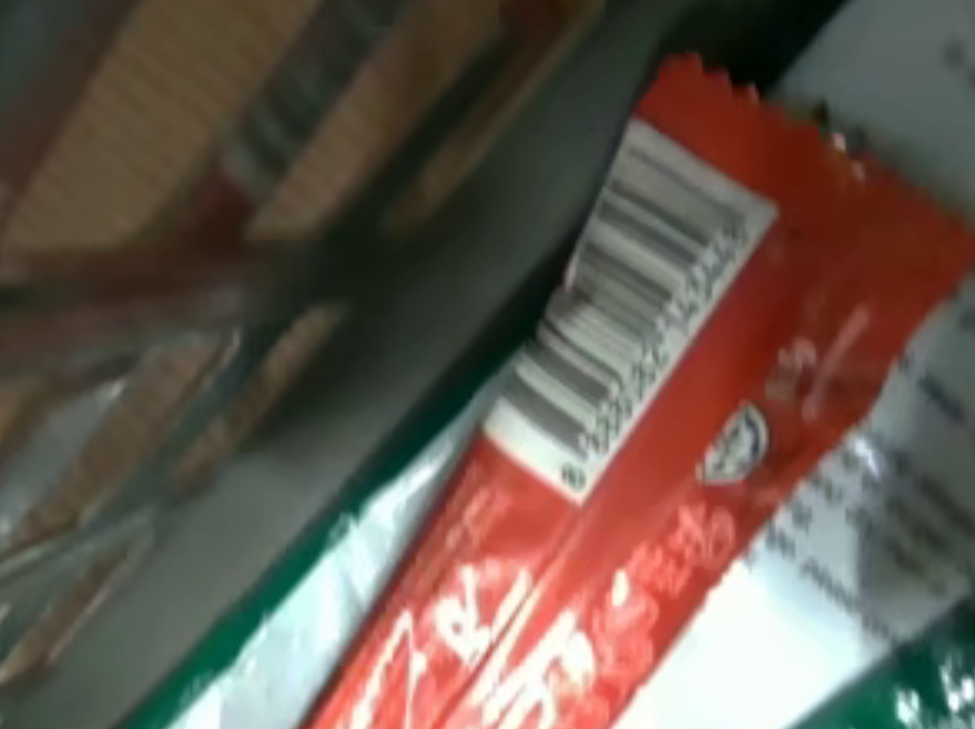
Operator: Estimate the real-world distance between the barcode at pixel [677, 224] and the red snack packet at pixel [767, 264]. (in cm) Number only.
Robot: 0.9
Operator: Estimate the physical length of the barcode at pixel [677, 224] from the picture. (in cm) Number only.
Robot: 3.2
Operator: how wide the barcode at pixel [677, 224] is (cm)? Number only.
Robot: 1.2
Operator: Camera-to-red snack packet range (cm)? Number only.
Robot: 9.6
Operator: Please tell me the depth of the barcode at pixel [677, 224] as seen from the camera. (in cm) Number only.
Robot: 9.7
